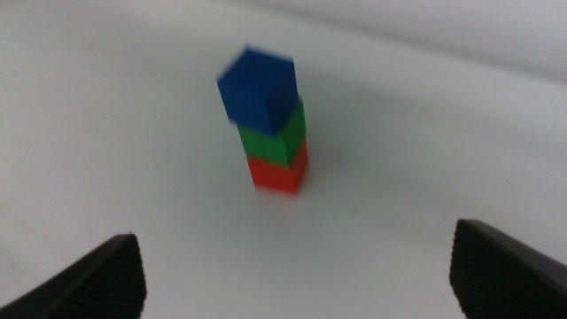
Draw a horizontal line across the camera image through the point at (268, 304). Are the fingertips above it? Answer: yes
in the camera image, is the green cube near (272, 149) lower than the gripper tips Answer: no
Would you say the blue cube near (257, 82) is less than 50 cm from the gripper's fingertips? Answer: yes
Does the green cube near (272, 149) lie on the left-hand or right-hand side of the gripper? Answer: left
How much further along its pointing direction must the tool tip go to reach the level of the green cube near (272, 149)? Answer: 26.9 cm
